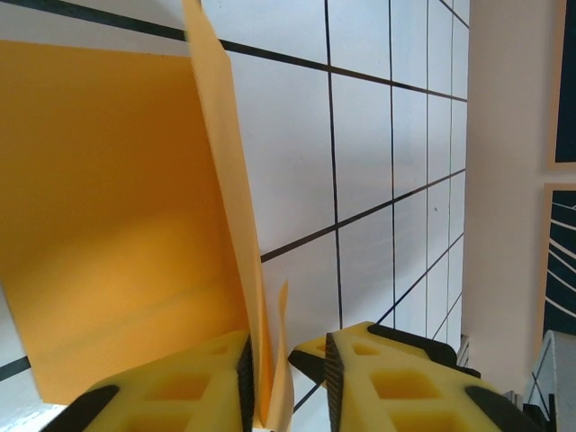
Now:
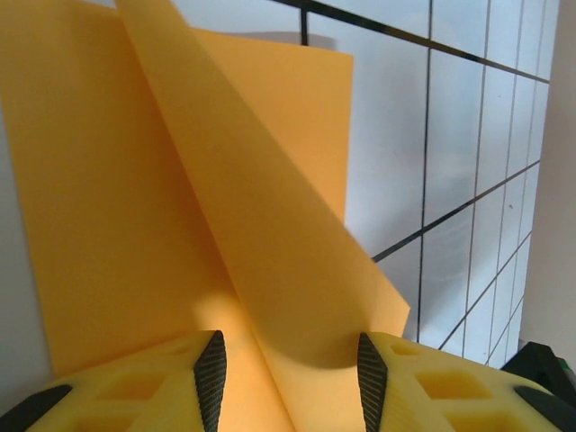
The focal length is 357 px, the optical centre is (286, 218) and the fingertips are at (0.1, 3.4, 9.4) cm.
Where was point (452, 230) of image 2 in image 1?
[370, 228]
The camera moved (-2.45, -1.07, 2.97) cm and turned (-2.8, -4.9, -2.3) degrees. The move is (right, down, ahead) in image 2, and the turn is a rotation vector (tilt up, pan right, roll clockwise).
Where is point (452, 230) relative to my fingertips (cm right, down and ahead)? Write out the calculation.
In image 1: (370, 228)
Lens distortion: small
Without the rotation = (370, 228) rotated by (2.8, 4.9, 2.3) degrees = (403, 215)
Parallax in x = 403 - 452 = -49 px
Pixels from centre = 403 - 286 = 117 px
Depth = (focal length × move right - pixels from centre × move ahead) / parallax = (357 × (-2.45) - 117 × 2.97) / (-49) = (-874.65 - 347.49) / (-49) = -1222.14 / (-49) = 24.9 cm
Right of the camera = (x - centre x) × depth / focal length = (452 - 286) × 24.9 / 357 = 11.6 cm
Down from the camera = (y - centre y) × depth / focal length = (230 - 218) × 24.9 / 357 = 0.8 cm
From the fingertips = (right, down, depth) - fingertips = (11.6, 0.8, 24.9) - (0.1, 3.4, 9.4) = (11.5, -2.6, 15.5) cm
Between the fingers? no
